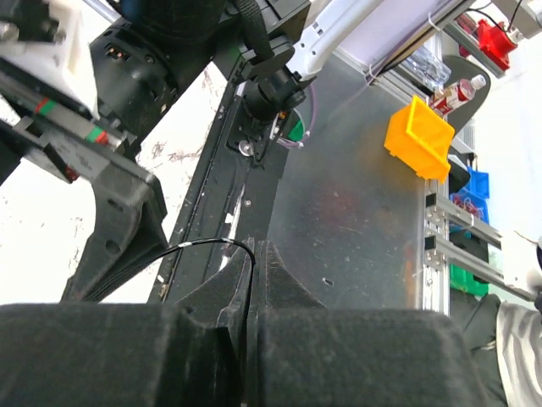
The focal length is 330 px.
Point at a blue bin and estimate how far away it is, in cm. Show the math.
Location: (478, 184)
Edge pixels: (476, 195), (480, 171)
Span in the image = sqrt((480 - 476)^2 + (195 - 171)^2) = 24 px
Actual span: about 16.1 cm
Depth = focal length * actual span / span in the image = 330 * 16.1 / 24 = 221.4 cm
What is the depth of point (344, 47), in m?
0.780
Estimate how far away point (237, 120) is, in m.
0.575
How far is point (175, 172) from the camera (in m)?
0.501
